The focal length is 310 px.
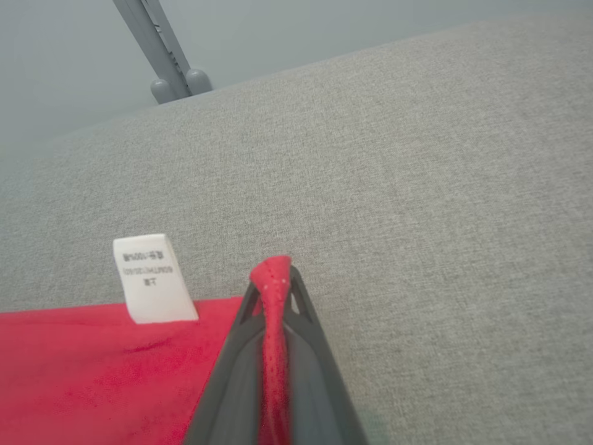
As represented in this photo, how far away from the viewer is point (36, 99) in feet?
1.82

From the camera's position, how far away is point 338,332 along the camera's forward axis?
134 millimetres

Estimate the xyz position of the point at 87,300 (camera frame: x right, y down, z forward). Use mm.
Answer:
(-119, 44, 161)

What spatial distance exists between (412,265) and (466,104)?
0.12m

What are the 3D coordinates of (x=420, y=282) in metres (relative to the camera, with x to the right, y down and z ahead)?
(0.056, 0.028, 0.142)

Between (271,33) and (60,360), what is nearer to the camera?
(60,360)

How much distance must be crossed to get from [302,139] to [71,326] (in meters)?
0.18

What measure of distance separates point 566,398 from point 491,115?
0.517 feet

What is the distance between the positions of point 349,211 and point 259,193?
56 mm

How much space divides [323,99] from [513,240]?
0.16 m

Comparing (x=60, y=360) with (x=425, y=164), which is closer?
(x=60, y=360)

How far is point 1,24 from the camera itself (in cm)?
45.0

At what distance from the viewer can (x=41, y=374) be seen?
0.13m

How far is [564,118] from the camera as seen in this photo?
188 mm

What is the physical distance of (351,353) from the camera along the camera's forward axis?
0.421 ft

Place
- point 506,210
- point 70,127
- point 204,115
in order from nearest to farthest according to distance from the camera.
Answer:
point 506,210
point 204,115
point 70,127

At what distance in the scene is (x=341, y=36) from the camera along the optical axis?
0.54 meters

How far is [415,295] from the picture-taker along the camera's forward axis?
0.14 meters

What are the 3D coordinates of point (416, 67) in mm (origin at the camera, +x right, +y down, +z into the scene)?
(90, -117, 246)

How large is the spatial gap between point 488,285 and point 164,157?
221 mm

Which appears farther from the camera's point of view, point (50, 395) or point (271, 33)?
point (271, 33)

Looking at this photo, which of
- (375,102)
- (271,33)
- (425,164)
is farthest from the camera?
(271,33)

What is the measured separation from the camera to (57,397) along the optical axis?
0.411ft
